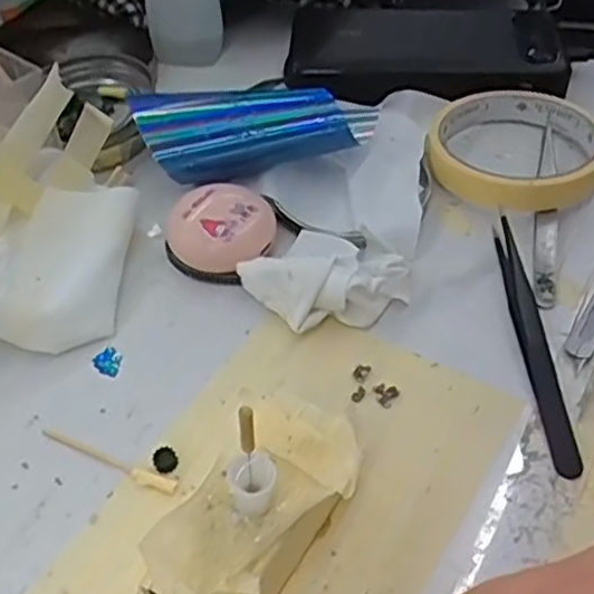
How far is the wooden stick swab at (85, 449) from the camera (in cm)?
27.6
